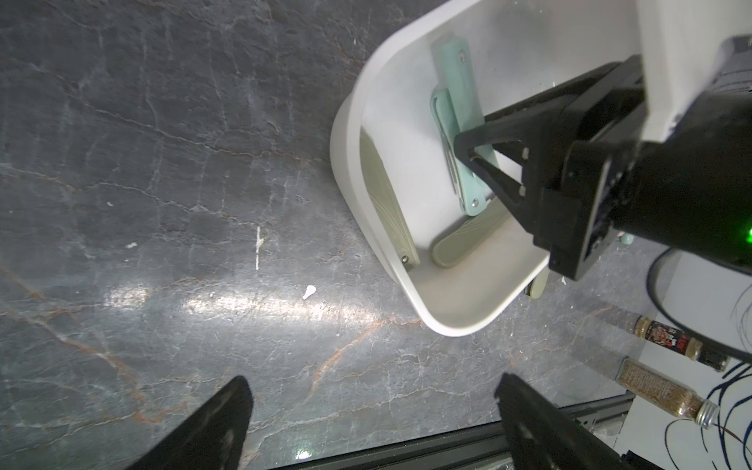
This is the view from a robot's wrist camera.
sideways offset of the olive-green folded knife seen at (459,239) from fingertips: 7 centimeters right
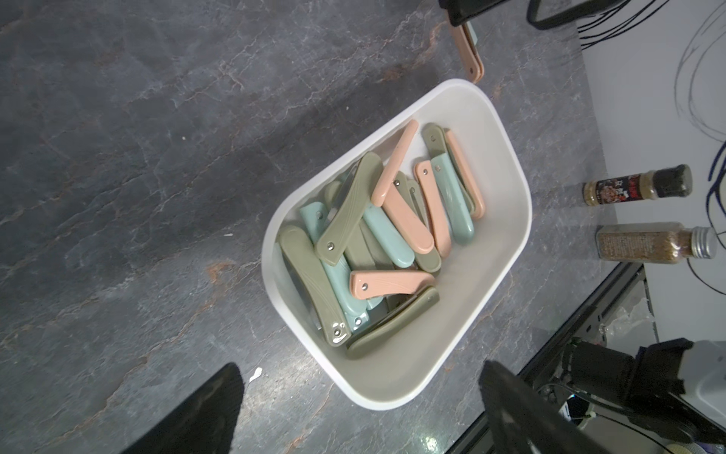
sideways offset of the white storage box seen at (498,196) from fingertips: 15 centimeters right
